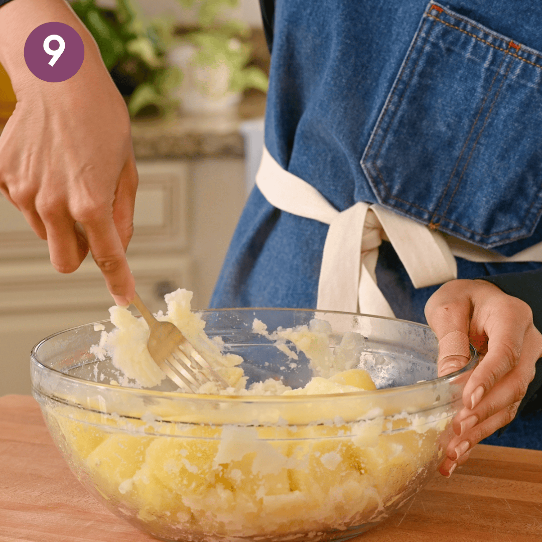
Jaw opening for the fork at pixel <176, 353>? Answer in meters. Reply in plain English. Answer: Somewhere near 0.024 meters.
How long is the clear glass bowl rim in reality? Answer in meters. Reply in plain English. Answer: My estimate is 0.223 meters.
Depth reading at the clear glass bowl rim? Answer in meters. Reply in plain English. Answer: Roughly 0.479 meters.
